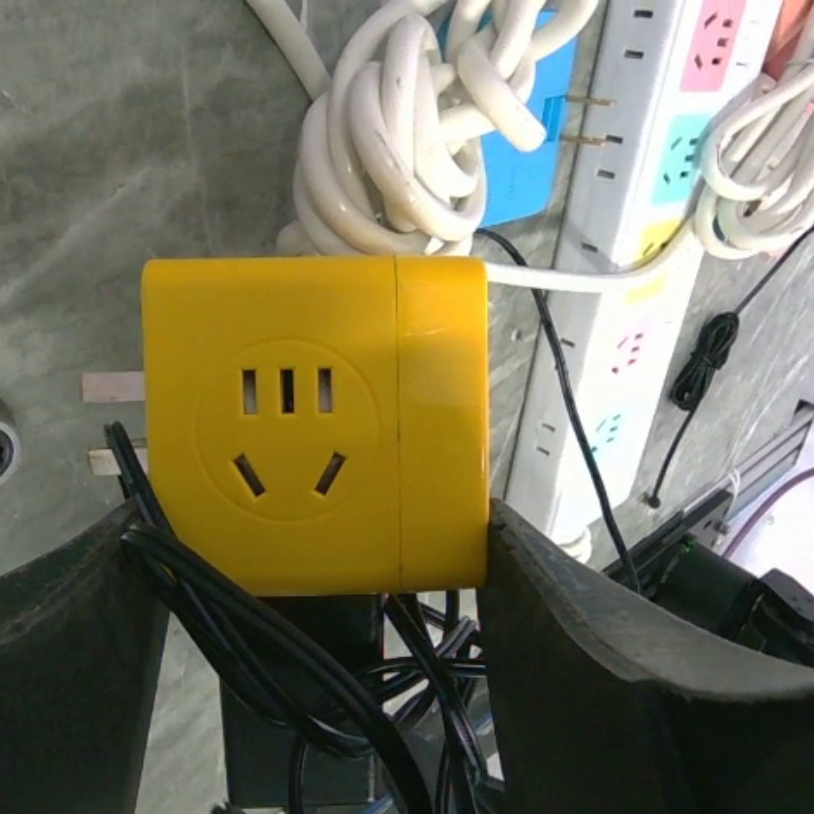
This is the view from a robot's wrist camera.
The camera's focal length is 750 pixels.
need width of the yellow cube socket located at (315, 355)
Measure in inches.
~2.2 inches
